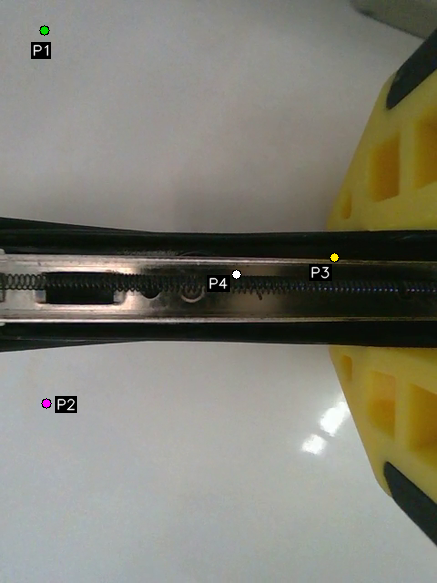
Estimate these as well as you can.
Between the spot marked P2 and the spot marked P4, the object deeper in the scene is the spot marked P2.
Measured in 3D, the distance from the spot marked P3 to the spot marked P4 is 2.0 cm.
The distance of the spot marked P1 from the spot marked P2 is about 9.6 cm.
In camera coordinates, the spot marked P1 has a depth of 8.8 cm.
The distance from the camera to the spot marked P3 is 7.1 cm.
